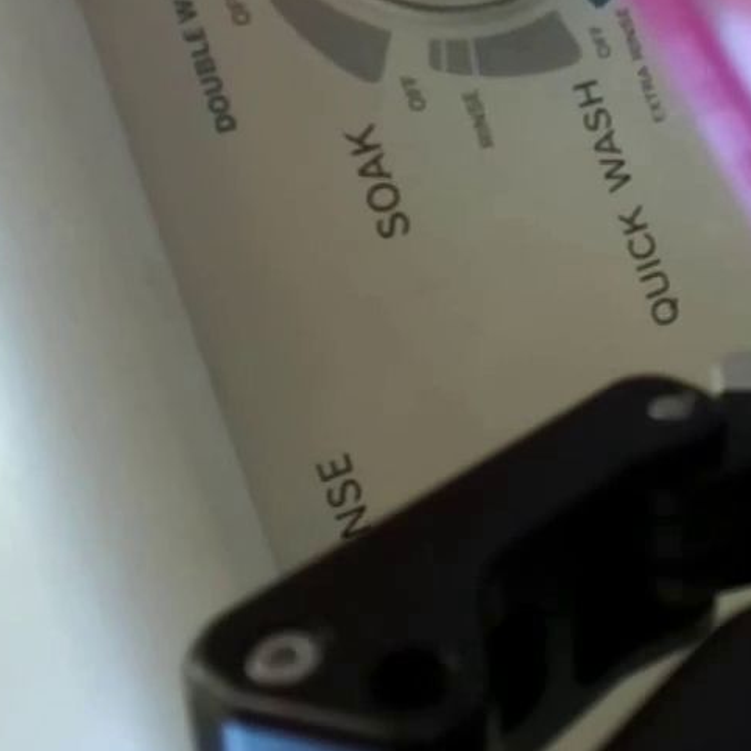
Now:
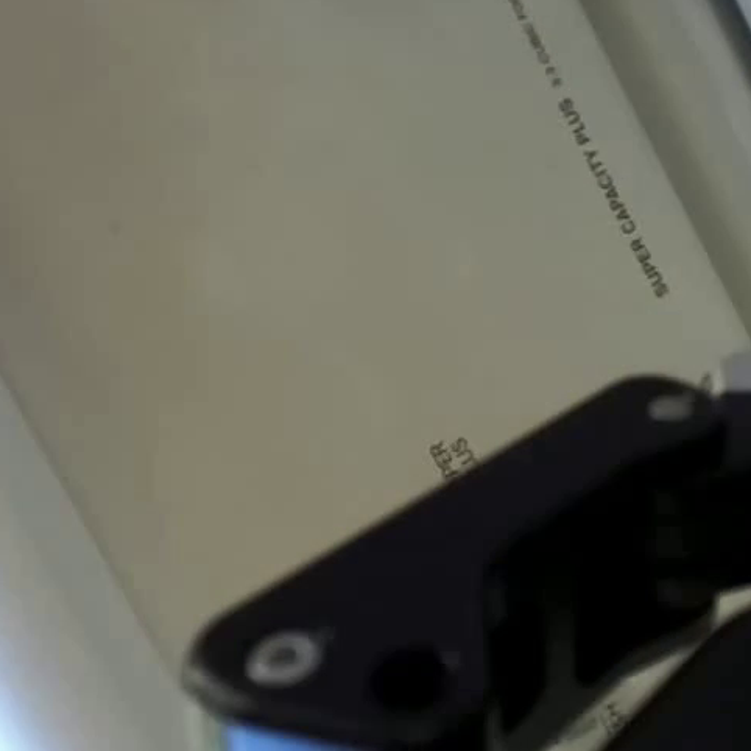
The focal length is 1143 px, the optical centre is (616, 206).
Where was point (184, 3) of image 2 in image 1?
hidden
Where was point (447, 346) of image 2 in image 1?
out of view
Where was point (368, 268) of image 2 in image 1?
out of view
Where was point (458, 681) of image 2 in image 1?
on the gripper
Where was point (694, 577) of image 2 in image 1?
on the gripper
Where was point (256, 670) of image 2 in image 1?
on the gripper
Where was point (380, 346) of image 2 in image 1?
out of view
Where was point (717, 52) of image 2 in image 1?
out of view
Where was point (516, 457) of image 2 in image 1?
on the gripper
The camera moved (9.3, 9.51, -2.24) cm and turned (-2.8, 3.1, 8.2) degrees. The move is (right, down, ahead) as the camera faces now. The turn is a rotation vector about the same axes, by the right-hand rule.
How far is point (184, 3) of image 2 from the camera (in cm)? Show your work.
Same point in image 1: hidden, so can't triangulate
Depth by eye ~ 23.1 cm
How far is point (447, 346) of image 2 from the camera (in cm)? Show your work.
Same point in image 1: out of view, so can't triangulate
Depth by eye ~ 24.5 cm
